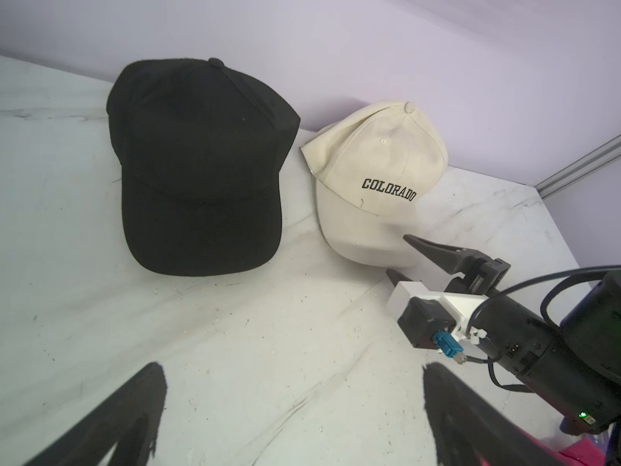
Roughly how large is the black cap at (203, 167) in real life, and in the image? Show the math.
Real size ~ 21.3 cm
Edge pixels: (203, 60), (203, 275)
Size in pixels = 275 - 60 = 215 px
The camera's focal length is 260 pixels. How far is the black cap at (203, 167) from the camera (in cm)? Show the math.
Distance = focal length * real size / size in pixels = 260 * 21.3 / 215 = 25.8 cm
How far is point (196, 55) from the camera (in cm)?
38.6
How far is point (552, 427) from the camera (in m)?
0.359
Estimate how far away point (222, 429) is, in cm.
24.2
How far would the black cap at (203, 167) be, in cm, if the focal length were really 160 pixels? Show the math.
Distance = focal length * real size / size in pixels = 160 * 21.3 / 215 = 15.9 cm
